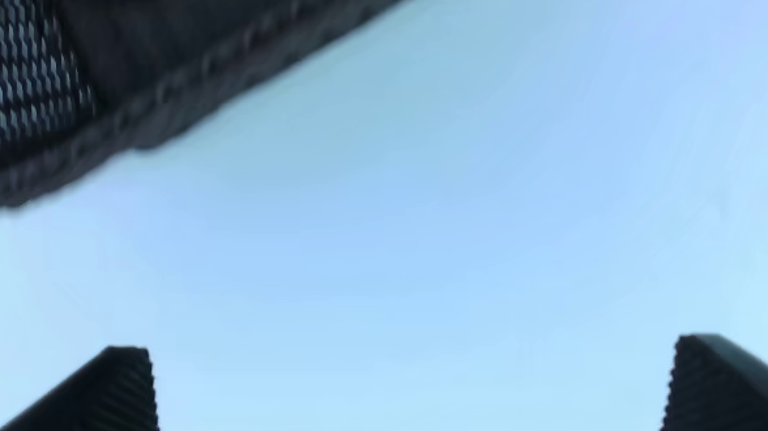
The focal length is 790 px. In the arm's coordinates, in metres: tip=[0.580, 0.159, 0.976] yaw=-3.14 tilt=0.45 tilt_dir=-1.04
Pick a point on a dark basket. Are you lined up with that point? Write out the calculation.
Dark basket: at (166, 55)
Where the gripper would land: (525, 225)
Gap right in the picture ≈ -0.174 m
Gap up in the picture ≈ 0.083 m
Picture right, in the arm's axes = (cos(yaw), sin(yaw)) = (cos(-3.14), sin(-3.14)) = (-1.000, -0.002)
Picture up, in the arm's axes = (-sin(yaw), cos(yaw)) = (0.002, -1.000)
Move = gap right × picture right + gap up × picture up = -0.174 × (-1.000, -0.002) + 0.083 × (0.002, -1.000) = (0.174, -0.083) m
Target = tip + move = (0.580, 0.159) + (0.174, -0.083) = (0.754, 0.076) m
Distance to move = √(0.174² + (-0.083)²) = 0.193 m
Lined up (within 0.02 m)? 0.193 ≥ 0.02, so no
